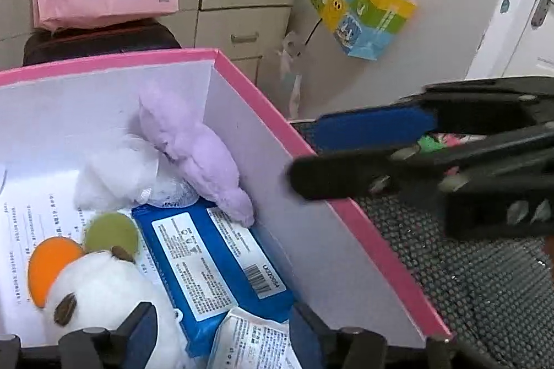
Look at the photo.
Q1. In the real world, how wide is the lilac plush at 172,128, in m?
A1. 0.039m

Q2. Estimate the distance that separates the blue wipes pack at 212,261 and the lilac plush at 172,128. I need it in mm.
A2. 98mm

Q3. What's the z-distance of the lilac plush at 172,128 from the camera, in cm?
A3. 27.7cm

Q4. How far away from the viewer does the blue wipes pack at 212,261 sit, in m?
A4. 0.290m

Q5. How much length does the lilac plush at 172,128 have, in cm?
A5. 12.0cm

